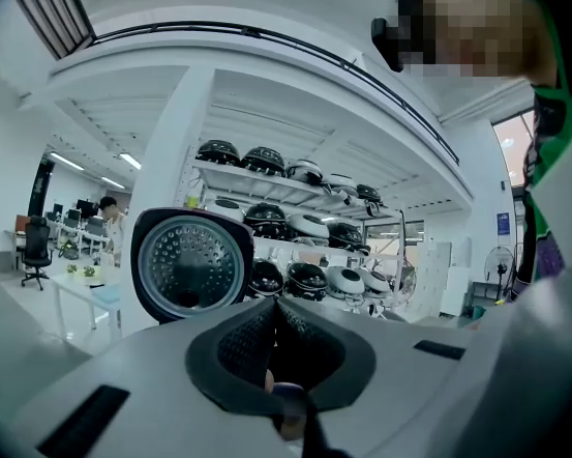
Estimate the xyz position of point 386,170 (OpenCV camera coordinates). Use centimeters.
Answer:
(184.7, -105.1, 252.5)

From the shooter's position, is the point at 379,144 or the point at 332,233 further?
the point at 379,144

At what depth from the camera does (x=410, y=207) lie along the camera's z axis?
4275mm

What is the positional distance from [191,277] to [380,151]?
268.9 cm

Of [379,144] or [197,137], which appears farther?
[379,144]

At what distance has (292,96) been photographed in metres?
1.106

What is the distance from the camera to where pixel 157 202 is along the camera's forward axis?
2.238 ft

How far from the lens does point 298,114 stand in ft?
5.267

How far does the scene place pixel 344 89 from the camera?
3.833ft

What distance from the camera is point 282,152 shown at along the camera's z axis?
97.71 inches

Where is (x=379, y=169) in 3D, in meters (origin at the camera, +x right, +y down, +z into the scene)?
(1.709, -1.068, 2.548)

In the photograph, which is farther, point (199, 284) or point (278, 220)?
point (278, 220)

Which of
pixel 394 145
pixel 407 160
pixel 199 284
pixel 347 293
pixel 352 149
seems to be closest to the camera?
pixel 199 284

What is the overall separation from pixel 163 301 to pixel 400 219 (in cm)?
192.1

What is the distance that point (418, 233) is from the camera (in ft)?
13.598

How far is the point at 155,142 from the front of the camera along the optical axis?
0.670 meters

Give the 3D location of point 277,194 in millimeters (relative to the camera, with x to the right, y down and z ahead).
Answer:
(-75, -321, 1417)

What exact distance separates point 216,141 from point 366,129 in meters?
1.451

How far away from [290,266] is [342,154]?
1.985 metres

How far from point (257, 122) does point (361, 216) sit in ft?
5.850

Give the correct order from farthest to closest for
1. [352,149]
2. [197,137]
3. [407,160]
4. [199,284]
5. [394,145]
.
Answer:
[352,149]
[407,160]
[394,145]
[197,137]
[199,284]

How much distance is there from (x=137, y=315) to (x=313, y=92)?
2.022 meters

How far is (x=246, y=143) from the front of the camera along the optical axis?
2.287 meters
